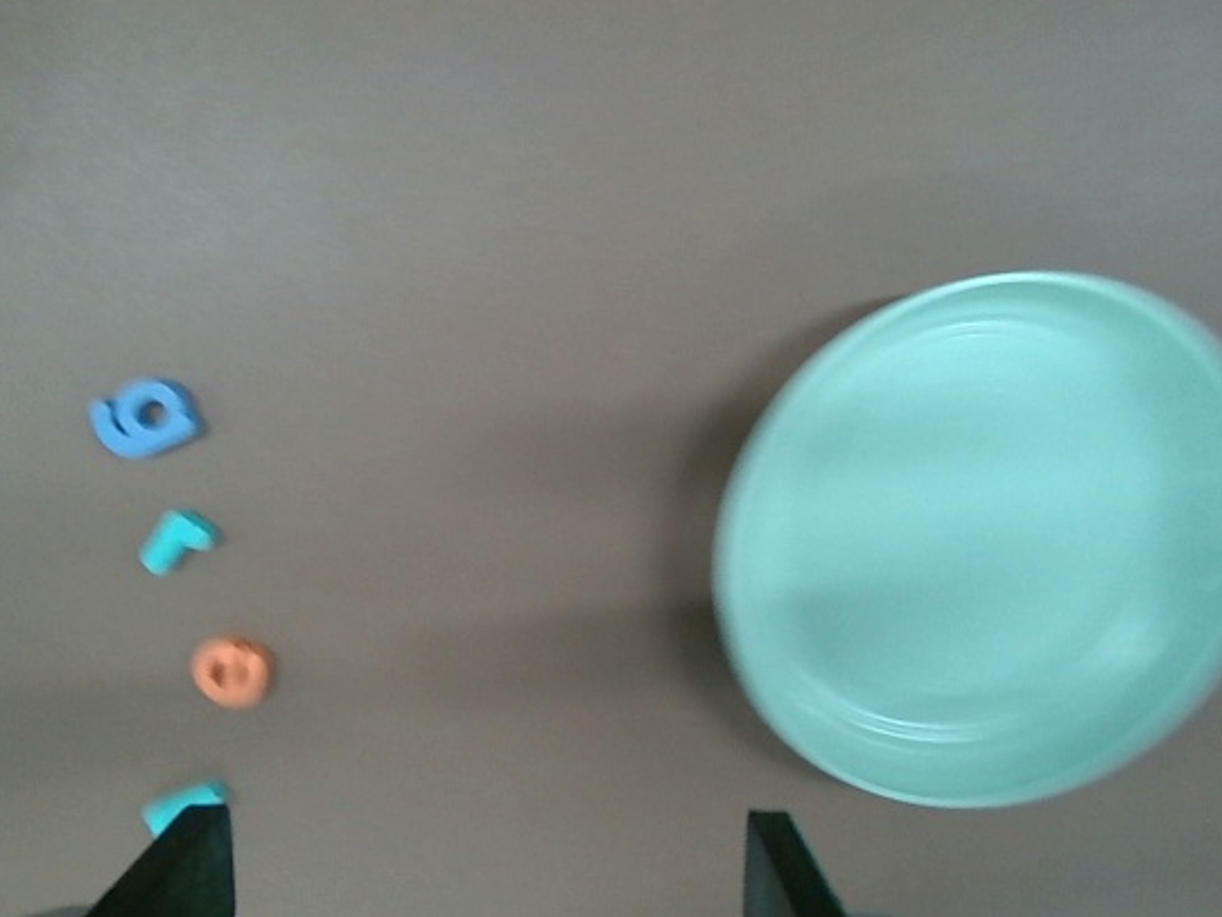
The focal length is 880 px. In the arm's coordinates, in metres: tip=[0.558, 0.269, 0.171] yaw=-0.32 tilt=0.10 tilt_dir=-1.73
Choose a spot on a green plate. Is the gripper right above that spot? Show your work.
Green plate: at (992, 536)
Going straight down, the gripper lands at: (513, 571)
Gap right in the image ≈ 0.182 m
Gap up in the image ≈ 0.012 m
Image right, in the arm's axes = (cos(yaw), sin(yaw)) = (cos(-0.32), sin(-0.32)) = (0.949, -0.315)
Image up, in the arm's axes = (-sin(yaw), cos(yaw)) = (0.315, 0.949)
Move = gap right · image right + gap up · image up = 0.182 · (0.949, -0.315) + 0.012 · (0.315, 0.949) = (0.176, -0.046) m
Goal = tip + move = (0.558, 0.269) + (0.176, -0.046) = (0.734, 0.223) m
Distance to move = √(0.176² + (-0.046)²) = 0.182 m
Lined up (within 0.02 m)? 0.182 ≥ 0.02, so no
